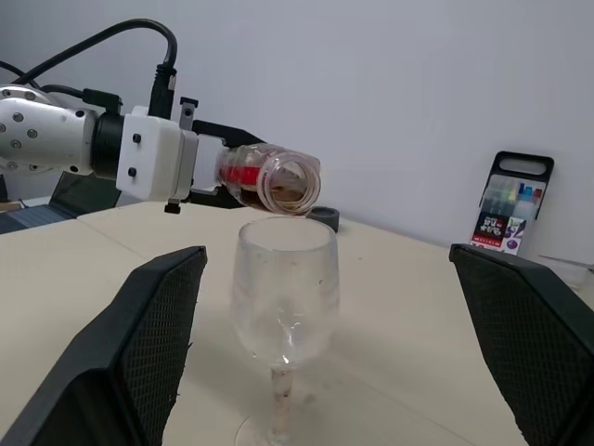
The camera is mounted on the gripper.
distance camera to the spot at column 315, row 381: 344 millimeters
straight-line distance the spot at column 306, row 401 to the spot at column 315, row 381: 27 millimeters
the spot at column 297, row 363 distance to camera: 229 millimeters
